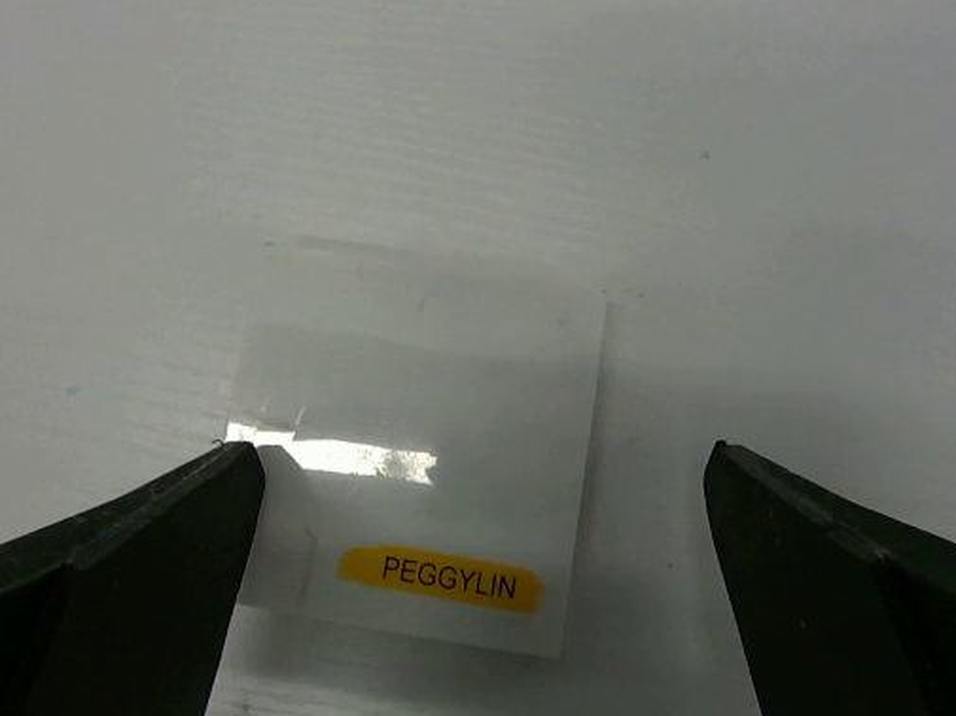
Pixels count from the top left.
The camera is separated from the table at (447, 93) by 176 millimetres.
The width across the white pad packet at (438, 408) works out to 77 millimetres.
